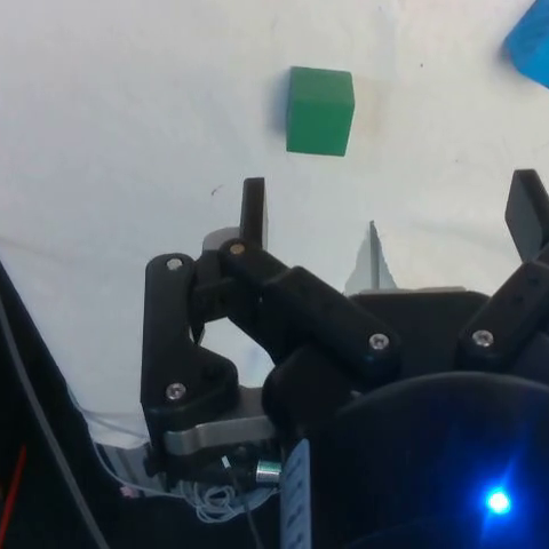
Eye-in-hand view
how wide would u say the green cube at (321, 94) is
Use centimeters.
5.0 centimeters
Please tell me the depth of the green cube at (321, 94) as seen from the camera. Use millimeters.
543 millimeters
